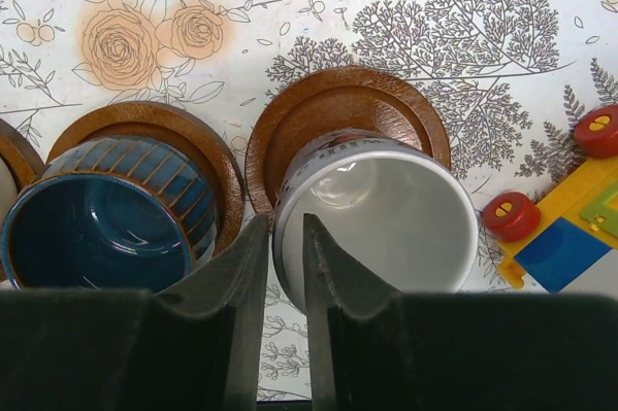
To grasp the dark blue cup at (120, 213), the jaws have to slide left.
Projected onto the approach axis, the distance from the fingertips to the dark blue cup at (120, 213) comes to 0.043 m.
